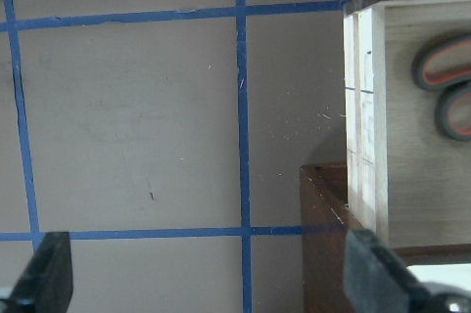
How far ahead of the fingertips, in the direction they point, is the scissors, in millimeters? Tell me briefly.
Looks like 199 millimeters.

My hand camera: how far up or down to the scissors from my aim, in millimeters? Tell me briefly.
42 millimeters up in the wrist view.

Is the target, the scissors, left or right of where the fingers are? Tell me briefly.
It's right for the scissors.

